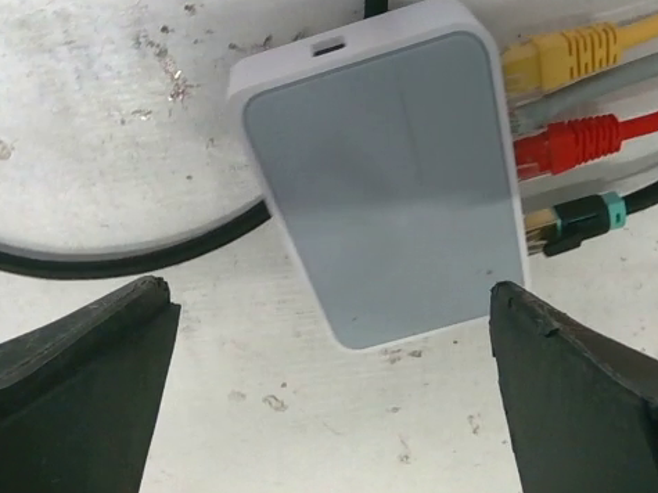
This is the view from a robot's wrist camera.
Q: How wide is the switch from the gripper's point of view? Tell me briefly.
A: Around 0.069 metres across.
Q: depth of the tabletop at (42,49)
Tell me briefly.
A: 0.170 metres.
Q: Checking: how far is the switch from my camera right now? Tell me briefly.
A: It's about 0.166 metres away.
